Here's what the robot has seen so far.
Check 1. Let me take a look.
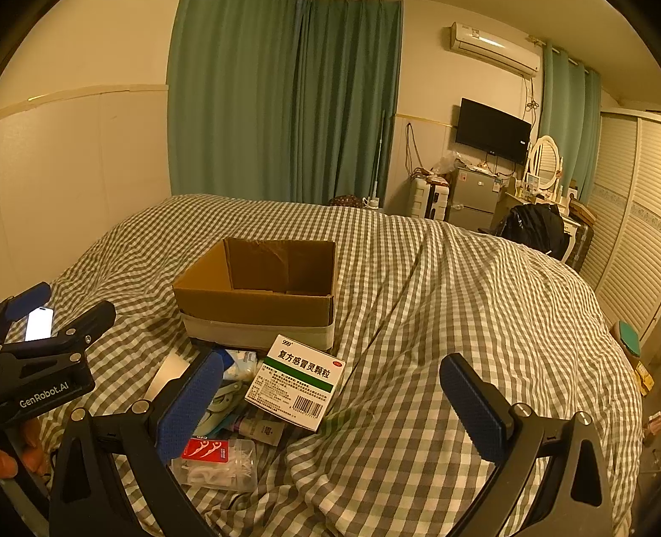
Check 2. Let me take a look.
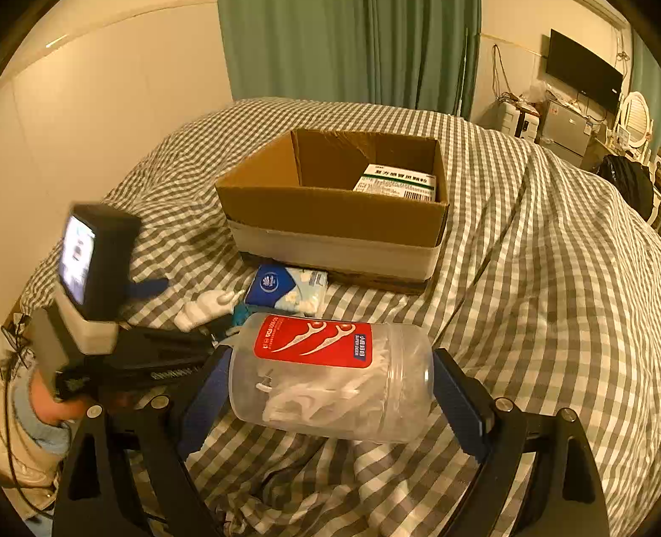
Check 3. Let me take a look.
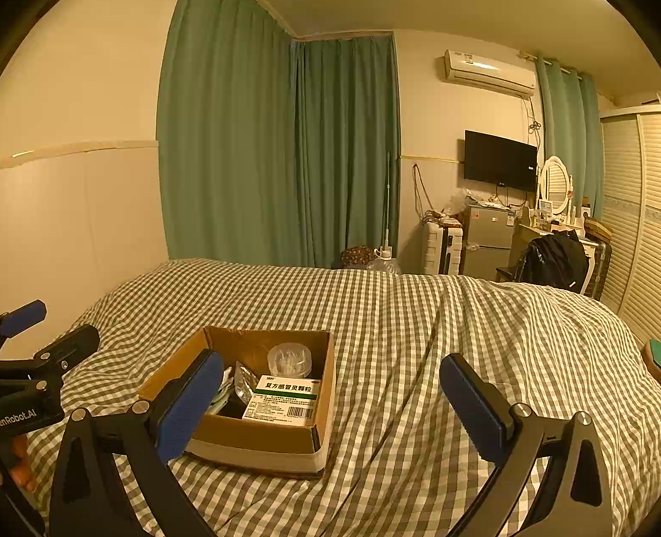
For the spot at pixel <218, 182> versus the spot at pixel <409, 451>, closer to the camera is the spot at pixel <409, 451>.
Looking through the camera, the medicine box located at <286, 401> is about 25.0 centimetres away.
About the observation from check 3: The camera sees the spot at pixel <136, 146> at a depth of 65.9 centimetres.
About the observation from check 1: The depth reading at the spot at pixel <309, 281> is 49.3 centimetres.
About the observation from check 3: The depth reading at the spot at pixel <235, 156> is 132.5 centimetres.
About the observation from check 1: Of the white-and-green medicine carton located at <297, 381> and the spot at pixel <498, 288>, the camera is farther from the spot at pixel <498, 288>.
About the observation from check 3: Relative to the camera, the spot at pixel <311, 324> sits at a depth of 55.0 centimetres.
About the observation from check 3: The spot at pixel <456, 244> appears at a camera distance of 175.0 centimetres.
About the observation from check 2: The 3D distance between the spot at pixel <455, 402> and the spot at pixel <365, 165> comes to 34.2 centimetres.
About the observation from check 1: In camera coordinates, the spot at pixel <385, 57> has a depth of 175.9 centimetres.
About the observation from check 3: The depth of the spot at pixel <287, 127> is 205.5 centimetres.
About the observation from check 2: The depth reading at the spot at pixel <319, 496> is 11.7 centimetres.
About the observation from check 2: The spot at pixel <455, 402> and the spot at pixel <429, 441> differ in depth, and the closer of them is the spot at pixel <455, 402>.
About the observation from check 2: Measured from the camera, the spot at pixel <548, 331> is 13.8 centimetres away.
